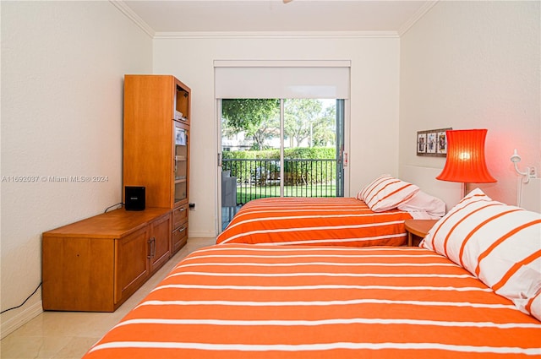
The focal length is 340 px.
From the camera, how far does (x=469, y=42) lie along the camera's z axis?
2811mm

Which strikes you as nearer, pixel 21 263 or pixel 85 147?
pixel 21 263

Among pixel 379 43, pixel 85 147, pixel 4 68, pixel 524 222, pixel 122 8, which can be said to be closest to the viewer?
pixel 524 222

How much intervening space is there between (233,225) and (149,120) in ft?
5.26

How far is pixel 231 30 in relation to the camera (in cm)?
431

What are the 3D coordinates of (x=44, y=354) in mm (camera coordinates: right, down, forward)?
(-1236, 956, 1863)

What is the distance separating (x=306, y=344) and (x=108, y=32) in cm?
344

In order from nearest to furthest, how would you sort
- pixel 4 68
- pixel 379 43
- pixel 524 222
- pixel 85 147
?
pixel 524 222 → pixel 4 68 → pixel 85 147 → pixel 379 43

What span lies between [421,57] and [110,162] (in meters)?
3.48

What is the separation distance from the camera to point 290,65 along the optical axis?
14.5 ft

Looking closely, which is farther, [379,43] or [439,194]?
[379,43]

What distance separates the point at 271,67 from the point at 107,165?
237 cm

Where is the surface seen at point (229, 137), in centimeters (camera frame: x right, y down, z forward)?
(-56, -58, 464)

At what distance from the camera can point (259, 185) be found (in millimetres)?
4797

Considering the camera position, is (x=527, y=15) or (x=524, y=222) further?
(x=527, y=15)

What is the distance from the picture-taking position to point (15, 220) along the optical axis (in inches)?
84.4

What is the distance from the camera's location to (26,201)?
2.23 m

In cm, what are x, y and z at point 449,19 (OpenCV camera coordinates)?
(166, -148, 316)

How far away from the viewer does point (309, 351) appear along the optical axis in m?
0.87

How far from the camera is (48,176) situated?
2.42m

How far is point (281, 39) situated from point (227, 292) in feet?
12.7

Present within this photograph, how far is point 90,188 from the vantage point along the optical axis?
9.74ft

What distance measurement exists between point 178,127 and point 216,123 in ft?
2.70
